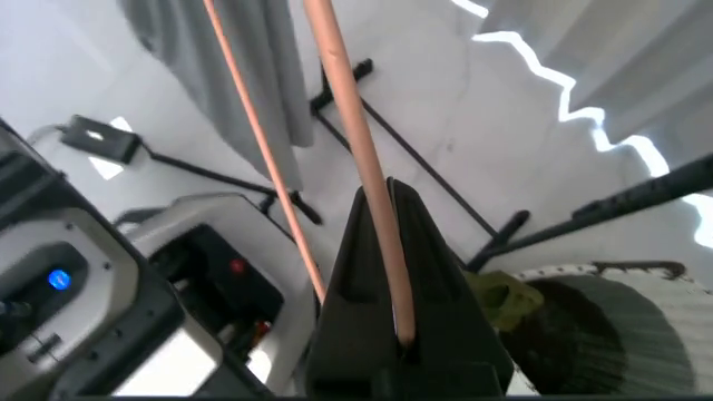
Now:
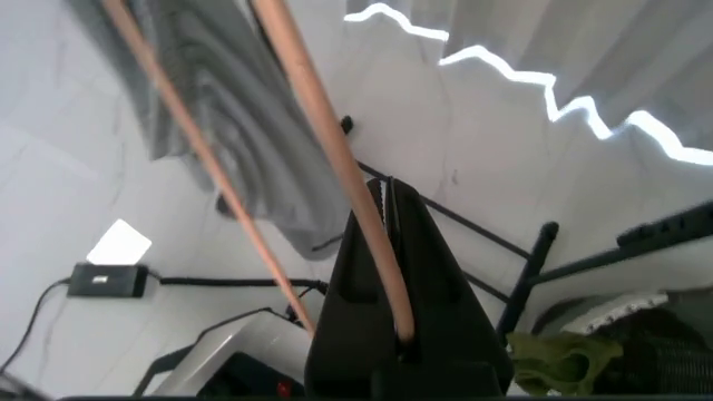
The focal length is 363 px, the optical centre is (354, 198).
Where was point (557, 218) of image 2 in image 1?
[530, 208]
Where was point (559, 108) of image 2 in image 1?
[570, 112]
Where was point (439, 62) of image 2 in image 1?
[472, 37]
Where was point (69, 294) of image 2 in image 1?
[62, 141]
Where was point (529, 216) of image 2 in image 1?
[507, 200]
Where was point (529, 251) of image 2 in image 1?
[497, 230]
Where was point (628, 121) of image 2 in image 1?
[628, 142]
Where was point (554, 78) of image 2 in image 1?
[573, 82]
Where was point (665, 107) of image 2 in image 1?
[664, 138]
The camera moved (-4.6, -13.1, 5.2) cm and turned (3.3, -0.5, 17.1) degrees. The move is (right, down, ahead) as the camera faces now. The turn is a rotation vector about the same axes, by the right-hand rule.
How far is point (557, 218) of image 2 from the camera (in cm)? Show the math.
Same point in image 1: (530, 208)
Lens distortion: small
Corrected for the turn = (530, 208) rotated by (-3.3, 0.5, -17.1) degrees = (532, 176)
Shift in y = 176 - 218 = -42 px
Pixels from centre = 176 - 198 = -22 px
Depth = (focal length · move down - pixels from centre · move ahead) / shift = (363 · (-13.1) - (-22) · 5.2) / (-42) = (-4755.3 - (-114.4)) / (-42) = -4640.9 / (-42) = 110.5 cm
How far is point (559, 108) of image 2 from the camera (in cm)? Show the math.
Same point in image 1: (570, 112)
Lens distortion: small
Corrected for the turn = (570, 112) rotated by (-3.3, 0.5, -17.1) degrees = (539, 74)
Shift in y = 74 - 108 = -34 px
Pixels from centre = 74 - 198 = -124 px
Depth = (focal length · move down - pixels from centre · move ahead) / shift = (363 · (-13.1) - (-124) · 5.2) / (-34) = (-4755.3 - (-644.8)) / (-34) = -4110.5 / (-34) = 120.9 cm
